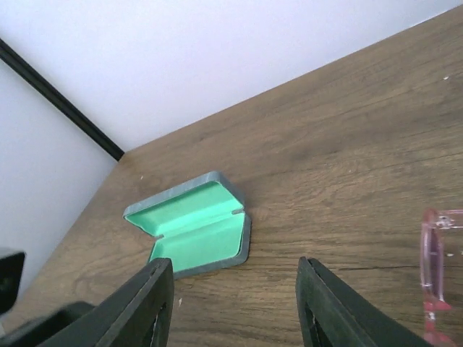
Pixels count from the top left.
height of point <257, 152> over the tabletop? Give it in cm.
about 0.0 centimeters
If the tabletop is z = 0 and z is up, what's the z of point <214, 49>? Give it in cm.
about 12.0 centimeters
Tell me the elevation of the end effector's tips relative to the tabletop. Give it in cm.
about 16.6 centimeters
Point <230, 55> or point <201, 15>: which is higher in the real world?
point <201, 15>
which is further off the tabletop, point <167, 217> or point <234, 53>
point <234, 53>
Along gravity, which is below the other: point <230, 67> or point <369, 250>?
point <369, 250>
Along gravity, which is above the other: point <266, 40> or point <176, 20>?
point <176, 20>
